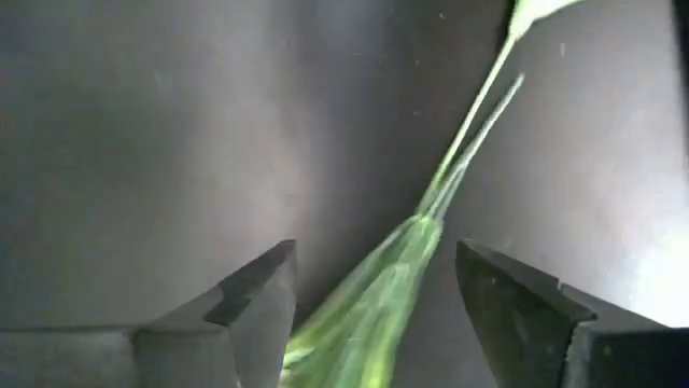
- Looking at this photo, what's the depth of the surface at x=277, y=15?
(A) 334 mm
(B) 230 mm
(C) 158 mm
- (B)
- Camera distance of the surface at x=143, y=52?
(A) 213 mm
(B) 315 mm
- (A)
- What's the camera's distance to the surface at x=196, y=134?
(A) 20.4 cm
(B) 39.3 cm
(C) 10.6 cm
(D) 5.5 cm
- (A)
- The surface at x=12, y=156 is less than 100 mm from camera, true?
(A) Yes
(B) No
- (B)
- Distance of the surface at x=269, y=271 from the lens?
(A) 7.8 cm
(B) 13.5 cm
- (A)
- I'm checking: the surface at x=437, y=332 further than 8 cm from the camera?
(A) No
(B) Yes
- (B)
